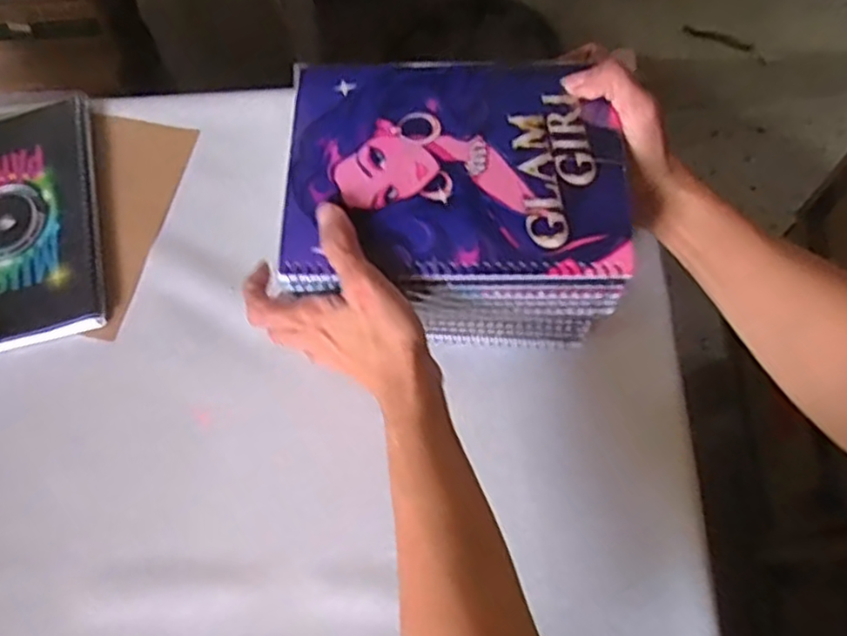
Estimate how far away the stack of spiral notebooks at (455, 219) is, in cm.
44.9
